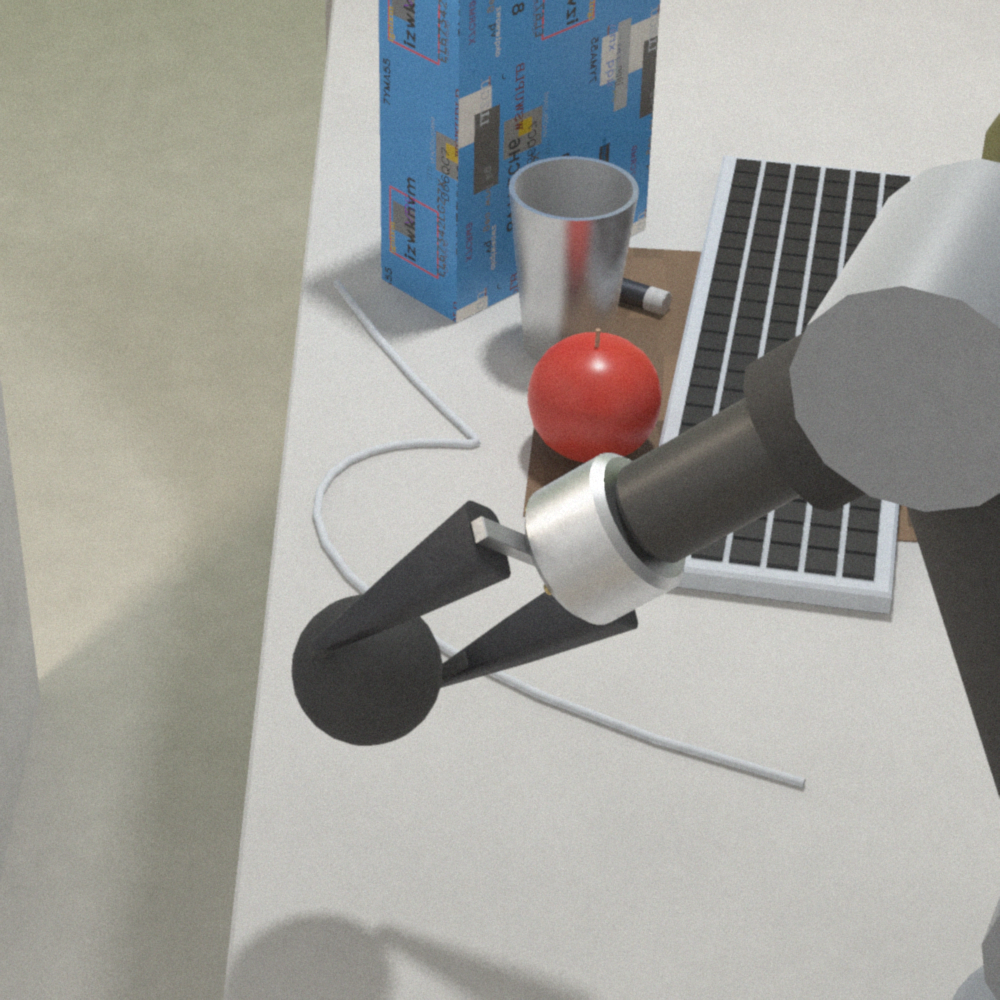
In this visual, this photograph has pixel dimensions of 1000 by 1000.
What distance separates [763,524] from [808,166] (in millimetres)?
383

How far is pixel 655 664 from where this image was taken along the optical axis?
1177mm

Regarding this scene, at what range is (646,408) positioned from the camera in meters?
1.276

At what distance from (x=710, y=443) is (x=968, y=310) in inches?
6.87

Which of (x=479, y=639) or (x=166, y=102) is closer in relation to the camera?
(x=479, y=639)

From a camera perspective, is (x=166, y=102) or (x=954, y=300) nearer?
(x=954, y=300)

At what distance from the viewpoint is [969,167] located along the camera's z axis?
2.632 ft

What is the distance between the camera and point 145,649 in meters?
2.351

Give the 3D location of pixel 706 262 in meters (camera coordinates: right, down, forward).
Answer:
(0.124, -0.143, 1.452)

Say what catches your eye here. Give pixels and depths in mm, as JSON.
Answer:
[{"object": "cup", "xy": [570, 250], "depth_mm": 1323}]

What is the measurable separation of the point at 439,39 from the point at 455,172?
0.078 meters

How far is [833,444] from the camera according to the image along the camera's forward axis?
78.4cm

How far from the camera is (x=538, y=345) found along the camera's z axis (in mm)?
1377

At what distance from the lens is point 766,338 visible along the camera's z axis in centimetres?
138.3

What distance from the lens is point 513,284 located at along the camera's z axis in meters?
1.439

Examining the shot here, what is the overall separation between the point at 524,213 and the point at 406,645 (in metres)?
0.411

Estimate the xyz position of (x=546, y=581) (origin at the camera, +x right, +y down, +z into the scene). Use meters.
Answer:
(0.018, 0.031, 0.922)

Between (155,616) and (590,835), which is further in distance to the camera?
(155,616)
